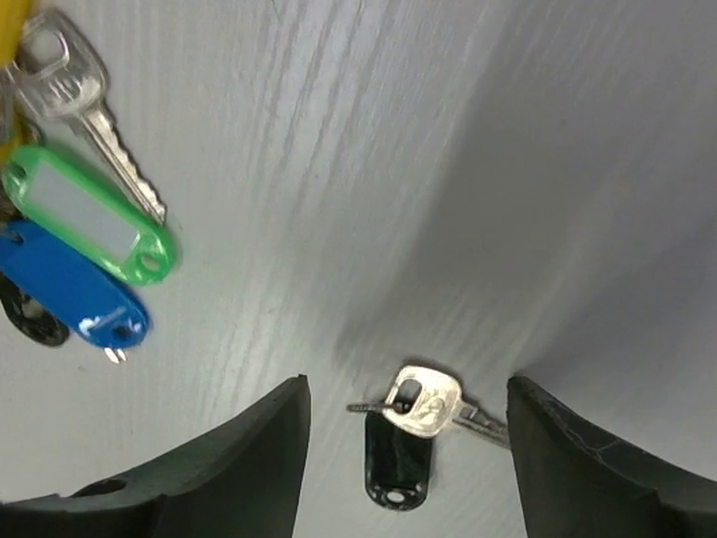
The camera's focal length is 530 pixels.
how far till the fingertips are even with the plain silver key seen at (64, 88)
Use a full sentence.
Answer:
The approach depth from the fingertips to the plain silver key seen at (64, 88) is about 4 centimetres.
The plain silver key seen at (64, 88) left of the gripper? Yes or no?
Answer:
Yes.
